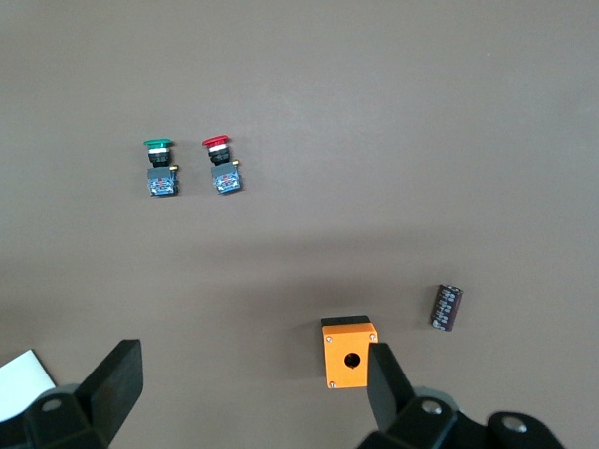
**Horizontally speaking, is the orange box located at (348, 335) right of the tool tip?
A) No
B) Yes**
B

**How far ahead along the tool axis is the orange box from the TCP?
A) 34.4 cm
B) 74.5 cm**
A

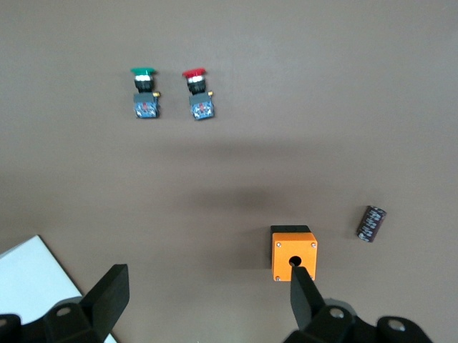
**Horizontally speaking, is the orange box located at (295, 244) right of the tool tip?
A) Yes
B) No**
A

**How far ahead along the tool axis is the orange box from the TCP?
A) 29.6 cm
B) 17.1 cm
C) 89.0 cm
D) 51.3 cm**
A

